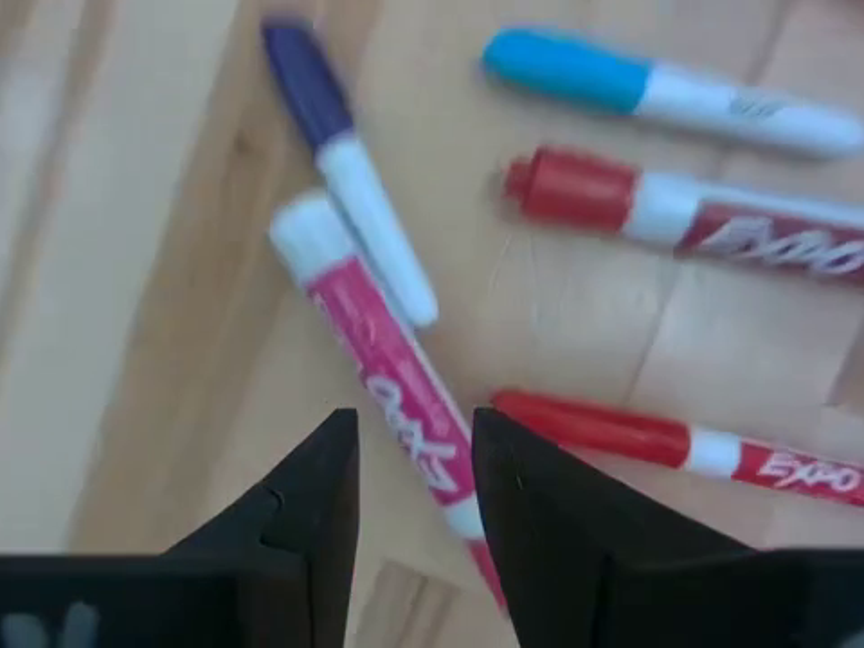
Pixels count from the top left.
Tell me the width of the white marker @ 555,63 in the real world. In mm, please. 12 millimeters
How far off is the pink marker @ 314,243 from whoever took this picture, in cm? 13.9 centimeters
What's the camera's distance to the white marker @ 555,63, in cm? 13.6 centimeters
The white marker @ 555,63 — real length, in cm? 9.1 centimeters
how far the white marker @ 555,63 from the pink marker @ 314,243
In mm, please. 71 millimeters
